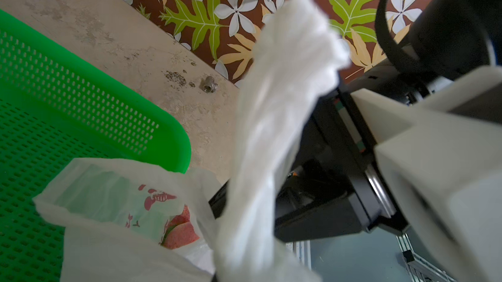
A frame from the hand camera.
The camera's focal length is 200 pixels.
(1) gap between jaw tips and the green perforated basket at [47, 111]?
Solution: 15.1 inches.
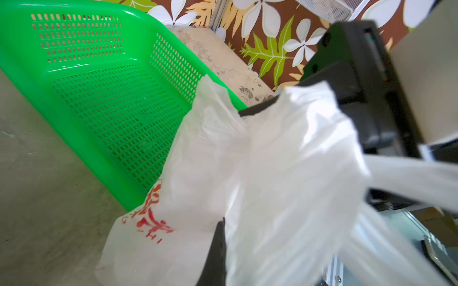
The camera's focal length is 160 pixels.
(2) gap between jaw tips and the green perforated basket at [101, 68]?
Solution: 15.9 inches.
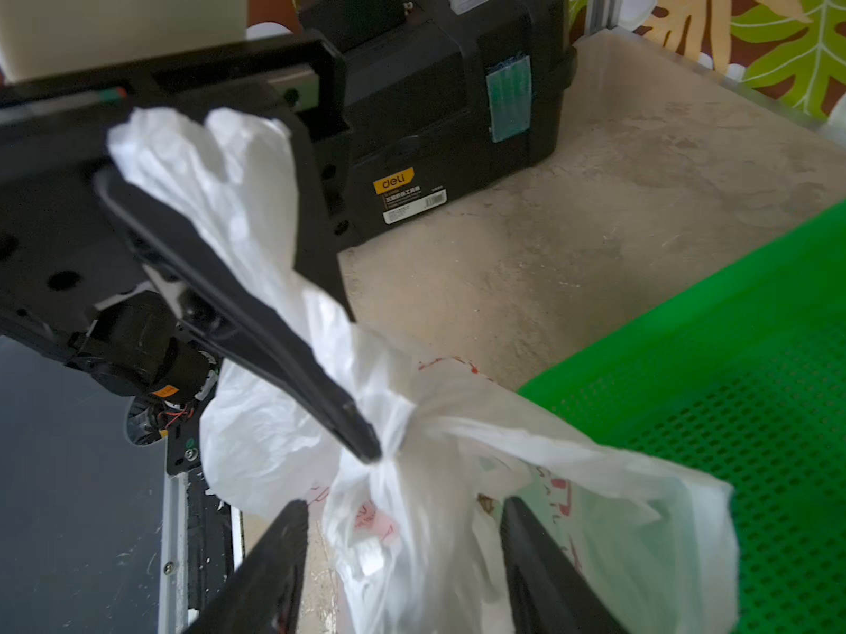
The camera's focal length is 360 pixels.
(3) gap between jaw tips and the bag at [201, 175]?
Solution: 3.5 inches.
